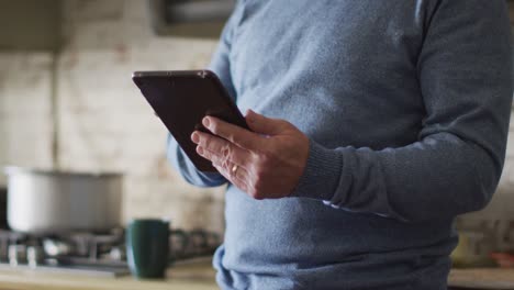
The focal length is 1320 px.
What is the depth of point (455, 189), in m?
1.807
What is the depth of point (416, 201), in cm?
180.3
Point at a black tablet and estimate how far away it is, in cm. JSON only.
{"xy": [188, 104], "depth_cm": 183.2}
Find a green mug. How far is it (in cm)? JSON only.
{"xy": [149, 246], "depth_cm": 266.1}
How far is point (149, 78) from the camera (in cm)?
183.4
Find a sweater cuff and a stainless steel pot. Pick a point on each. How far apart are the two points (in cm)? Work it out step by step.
Sweater cuff: at (320, 174), depth ≈ 174.8 cm
Stainless steel pot: at (63, 201), depth ≈ 300.1 cm
Gap across the image ≈ 53.1 cm
Depth gap = 300.1 - 174.8 = 125.3 cm
Total distance = √(gap across the image² + depth gap²) = √(53.1² + 125.3²) = 136.1 cm
